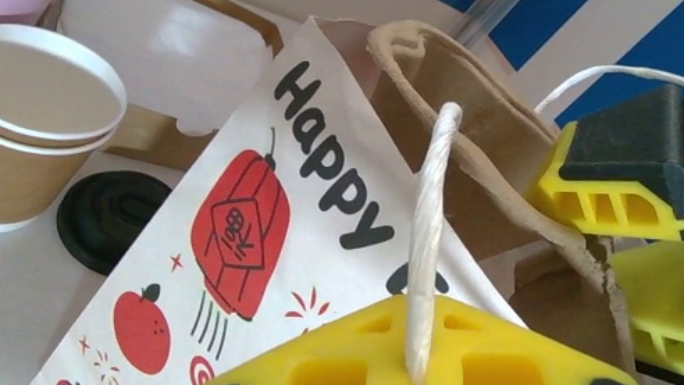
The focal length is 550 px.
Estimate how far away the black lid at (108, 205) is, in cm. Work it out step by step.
Physical size ≈ 7.3 cm
Edge pixels: (72, 254), (134, 172)
Size in the image = sqrt((134 - 72)^2 + (254 - 172)^2) = 103 px
Distance from the camera = focal length * physical size / size in the image = 550 * 7.3 / 103 = 39.0 cm
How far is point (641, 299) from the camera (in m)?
0.18
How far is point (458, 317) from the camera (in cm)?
8.3
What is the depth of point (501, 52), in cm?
94.3
